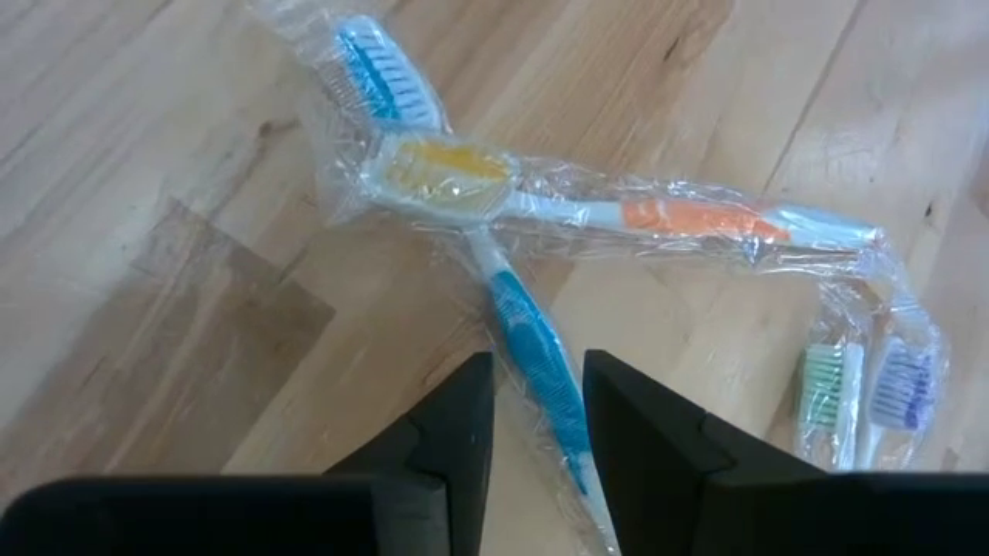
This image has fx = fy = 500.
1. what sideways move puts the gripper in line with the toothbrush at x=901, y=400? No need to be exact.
Roughly 0.12 m right.
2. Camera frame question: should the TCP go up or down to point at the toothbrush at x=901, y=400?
The gripper should go down.
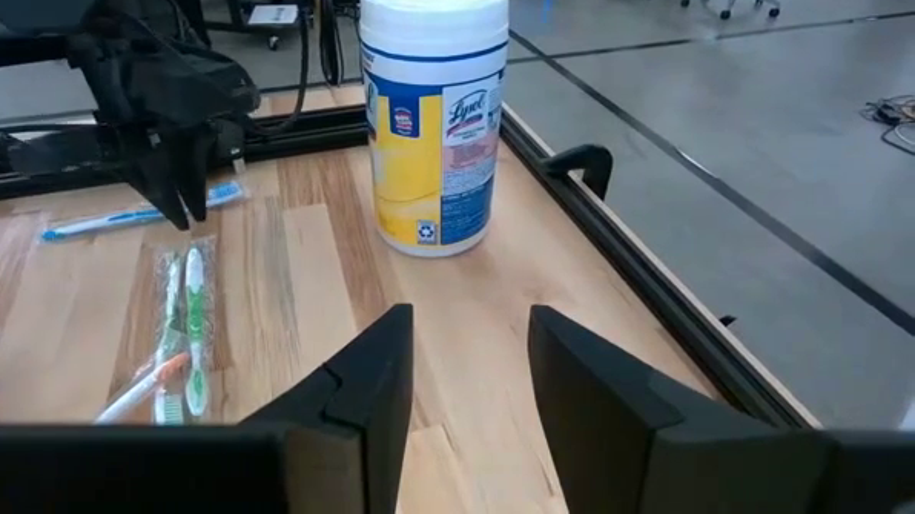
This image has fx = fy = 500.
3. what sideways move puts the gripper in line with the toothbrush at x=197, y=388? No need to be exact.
Roughly 0.16 m left.
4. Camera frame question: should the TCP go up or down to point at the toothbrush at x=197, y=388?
The gripper should go down.
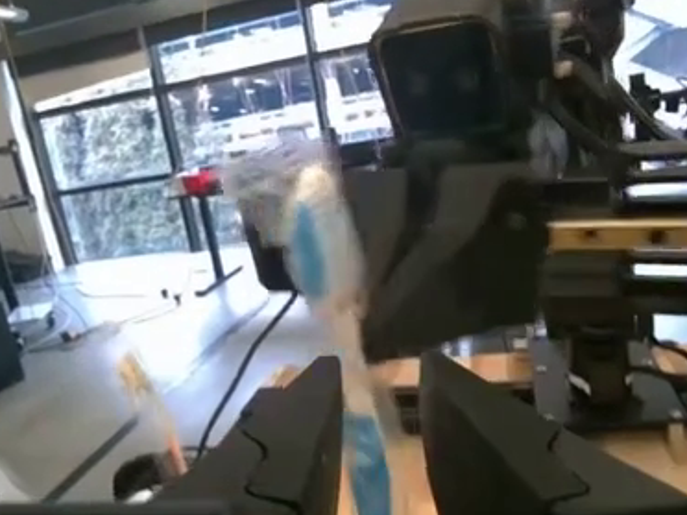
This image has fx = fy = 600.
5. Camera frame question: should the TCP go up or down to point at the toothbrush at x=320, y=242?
The gripper should go up.
